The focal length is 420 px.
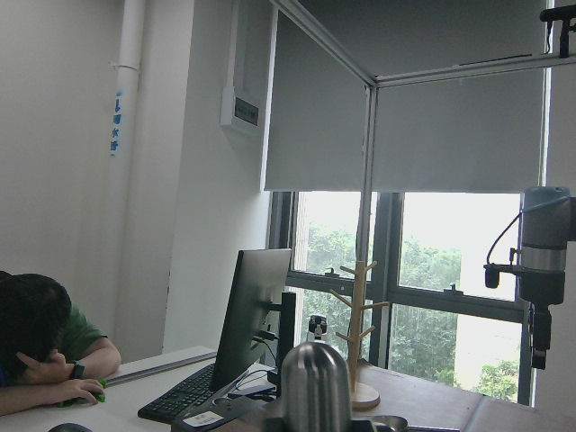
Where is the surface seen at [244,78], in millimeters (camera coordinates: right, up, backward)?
(-302, 955, -2862)

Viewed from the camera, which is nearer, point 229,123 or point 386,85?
point 386,85

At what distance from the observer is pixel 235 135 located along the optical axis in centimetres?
282.2

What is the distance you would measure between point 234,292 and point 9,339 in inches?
23.00

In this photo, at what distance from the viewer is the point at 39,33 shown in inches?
89.67

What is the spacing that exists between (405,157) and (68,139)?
202.6cm

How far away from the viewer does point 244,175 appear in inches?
115.62

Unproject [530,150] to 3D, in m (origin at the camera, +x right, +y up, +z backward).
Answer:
(1.303, 0.365, -2.250)

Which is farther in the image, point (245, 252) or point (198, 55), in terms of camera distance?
point (198, 55)

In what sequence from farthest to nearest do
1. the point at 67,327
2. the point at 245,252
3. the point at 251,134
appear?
1. the point at 251,134
2. the point at 67,327
3. the point at 245,252

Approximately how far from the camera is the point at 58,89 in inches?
94.21

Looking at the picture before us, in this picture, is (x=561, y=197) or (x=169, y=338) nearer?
(x=561, y=197)

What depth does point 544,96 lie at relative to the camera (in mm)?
2211

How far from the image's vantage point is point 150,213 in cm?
245.7

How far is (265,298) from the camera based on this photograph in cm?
117.9

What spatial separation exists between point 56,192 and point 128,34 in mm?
1024

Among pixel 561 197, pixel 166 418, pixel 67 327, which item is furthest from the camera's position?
pixel 67 327

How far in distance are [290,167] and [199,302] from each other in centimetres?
113.4

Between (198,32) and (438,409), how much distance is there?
2.315 m

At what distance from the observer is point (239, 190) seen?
9.494ft

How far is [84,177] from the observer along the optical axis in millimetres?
2559

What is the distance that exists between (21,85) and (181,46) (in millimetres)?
878

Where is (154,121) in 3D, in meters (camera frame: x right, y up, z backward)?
(-0.798, 0.575, -2.492)
